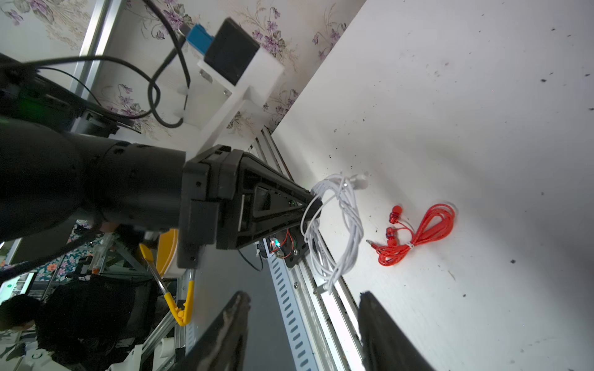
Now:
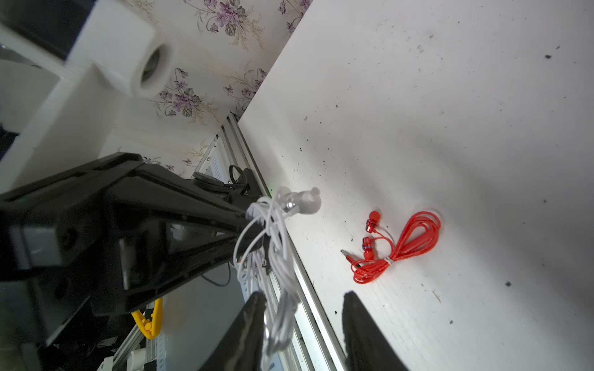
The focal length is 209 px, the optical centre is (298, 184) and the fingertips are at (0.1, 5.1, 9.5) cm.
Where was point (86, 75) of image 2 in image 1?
[244, 93]
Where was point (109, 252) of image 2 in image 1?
[236, 202]
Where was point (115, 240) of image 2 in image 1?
[241, 194]
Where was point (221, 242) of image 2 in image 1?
[292, 211]
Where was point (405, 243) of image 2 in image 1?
[424, 230]
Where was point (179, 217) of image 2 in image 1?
[275, 185]
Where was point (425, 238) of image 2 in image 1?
[441, 226]
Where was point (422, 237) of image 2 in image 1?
[439, 225]
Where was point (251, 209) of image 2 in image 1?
[316, 186]
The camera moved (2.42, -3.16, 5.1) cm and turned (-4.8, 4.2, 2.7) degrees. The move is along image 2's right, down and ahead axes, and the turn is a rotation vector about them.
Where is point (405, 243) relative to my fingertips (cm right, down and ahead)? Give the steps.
Match in image 1: (424, 230)
Lens distortion: small
Corrected for the turn = (424, 230) rotated by (4.8, -4.2, -2.7) degrees = (404, 205)
Parallax in y = 205 - 243 = -38 px
Pixels from centre = 205 - 184 = 21 px
Depth = (focal length · move down - pixels from centre · move ahead) / parallax = (209 · (-3.16) - 21 · 5.1) / (-38) = (-660.44 - 107.1) / (-38) = -767.54 / (-38) = 20.2 cm
Right of the camera ≈ 10.3 cm
Down from the camera ≈ 5.4 cm
From the fingertips = (right, down, depth) - fingertips = (10.3, 5.4, 20.2) - (0.1, 5.1, 9.5) = (10.2, 0.3, 10.7) cm
Would closing now pinch that exact spot? no
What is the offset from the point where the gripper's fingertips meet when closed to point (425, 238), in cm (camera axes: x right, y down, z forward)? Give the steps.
Match in image 1: (441, 226)
Lens distortion: small
Corrected for the turn = (441, 226) rotated by (4.8, -4.2, -2.7) degrees = (419, 201)
Parallax in y = 201 - 238 = -37 px
Pixels from centre = 201 - 184 = 17 px
Depth = (focal length · move down - pixels from centre · move ahead) / parallax = (209 · (-3.16) - 17 · 5.1) / (-37) = (-660.44 - 86.7) / (-37) = -747.14 / (-37) = 20.2 cm
Right of the camera ≈ 12.2 cm
Down from the camera ≈ 4.9 cm
From the fingertips = (right, down, depth) - fingertips = (12.2, 4.9, 20.2) - (0.1, 5.1, 9.5) = (12.1, -0.2, 10.7) cm
Would closing now pinch that exact spot? no
